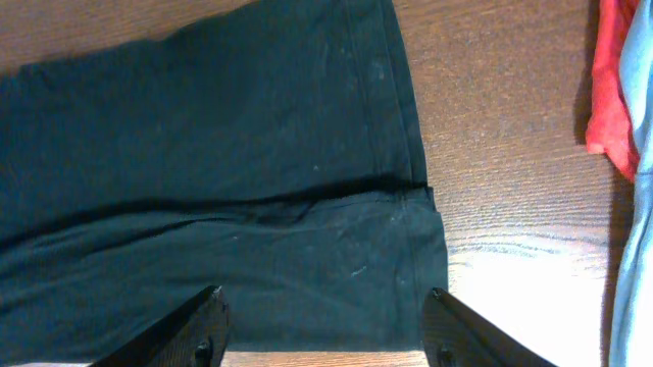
offset from gripper axis to the light grey-blue garment near <631, 347>:
20 cm right, then 12 cm down
offset from gripper axis to the red garment near <608, 134>:
18 cm right, then 1 cm up
the black fabric near <214, 164> sideways distance from gripper:
8 cm left
the light grey-blue garment near <631, 347> depth along approach from the fingertips:
8 cm
forward distance from the jaw tips along the gripper's axis to the red garment near <608, 134>:
13 cm
viewer distance to the black fabric near <214, 164>:
25 cm
